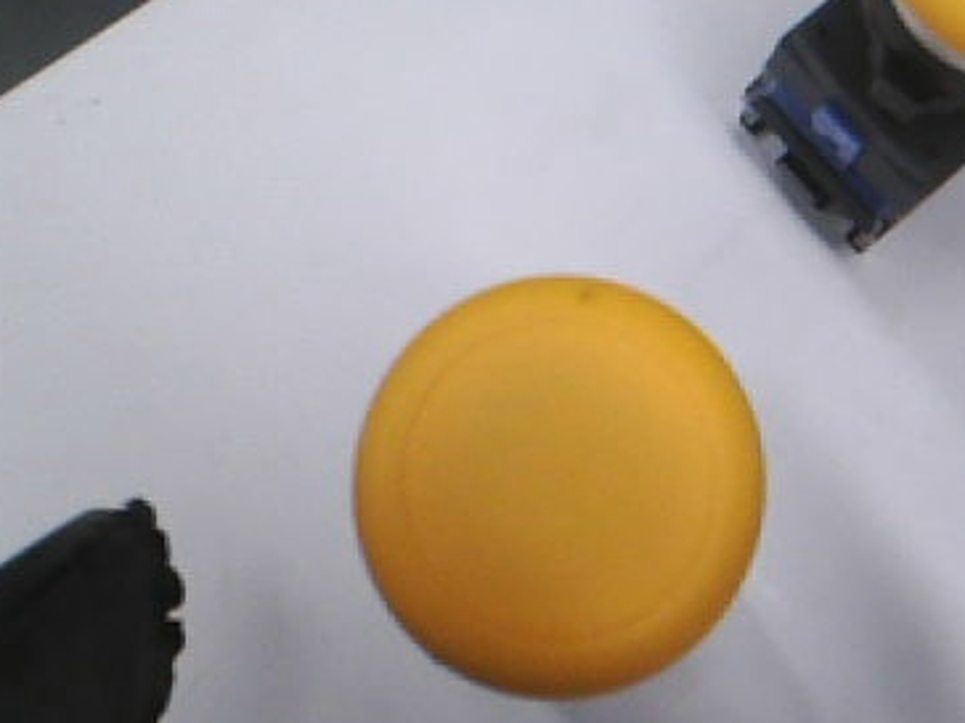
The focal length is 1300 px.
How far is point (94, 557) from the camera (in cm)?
9.9
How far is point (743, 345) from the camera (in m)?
0.199
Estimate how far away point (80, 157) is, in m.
0.199
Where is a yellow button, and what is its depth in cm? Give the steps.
Location: (560, 485)
Edges: (559, 279), (559, 695)
Size in the image = 695 - 279 = 416 px
Real size ~ 3.8 cm
Distance from the camera = focal length * real size / size in the image = 1300 * 3.8 / 416 = 11.9 cm
